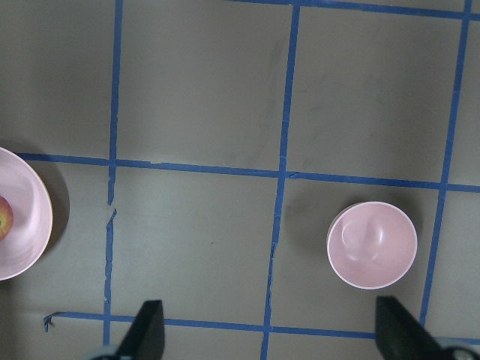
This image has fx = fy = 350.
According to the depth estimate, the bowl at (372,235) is 510 millimetres from the camera.
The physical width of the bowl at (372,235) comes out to 120 millimetres.
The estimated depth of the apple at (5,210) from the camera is 475 millimetres.
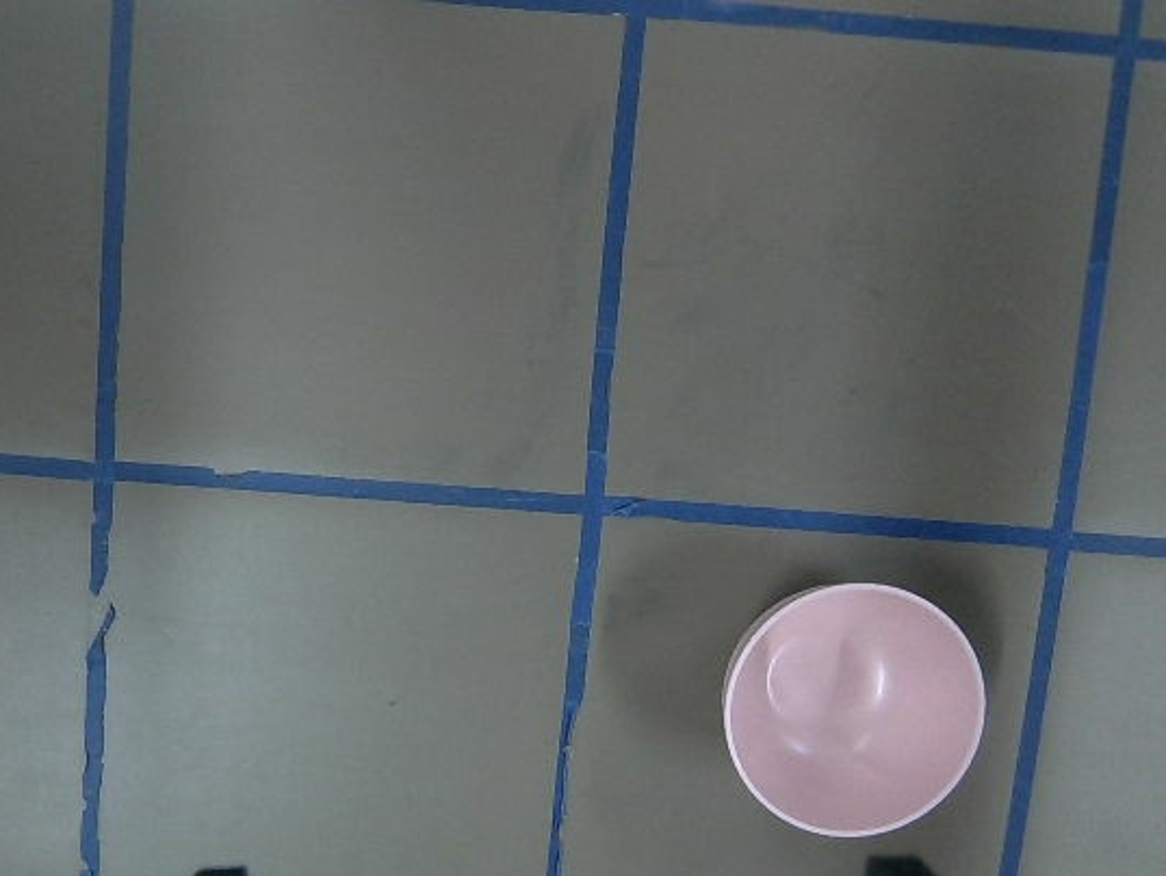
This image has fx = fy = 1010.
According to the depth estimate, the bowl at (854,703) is 512 millimetres from the camera.
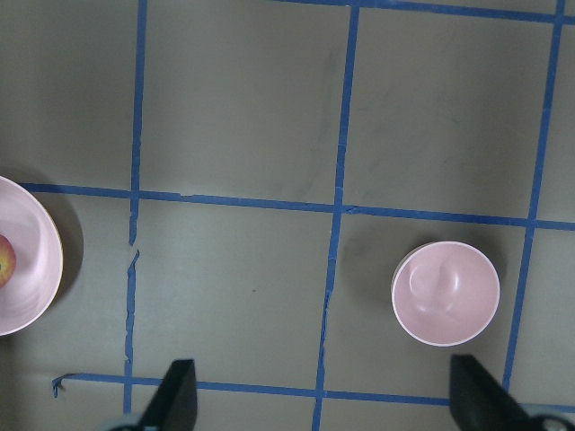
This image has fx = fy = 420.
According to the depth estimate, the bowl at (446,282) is 510 millimetres from the camera.
